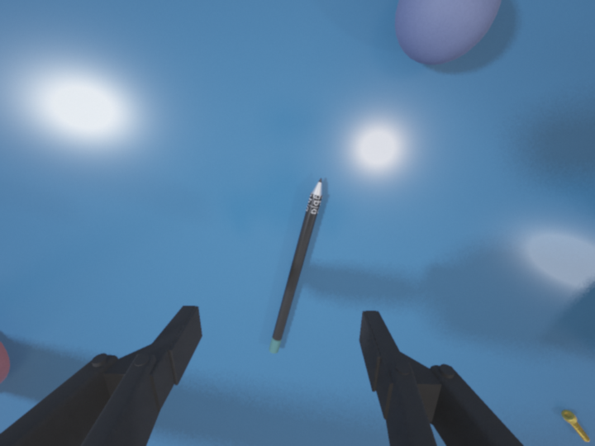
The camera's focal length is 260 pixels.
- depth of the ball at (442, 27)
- 4.4 inches.
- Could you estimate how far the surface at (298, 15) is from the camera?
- 5.5 inches.
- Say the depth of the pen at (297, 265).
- 7.2 inches.
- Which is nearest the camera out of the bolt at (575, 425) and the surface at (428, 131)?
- The surface at (428, 131).
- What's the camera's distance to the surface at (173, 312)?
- 8.1 inches.
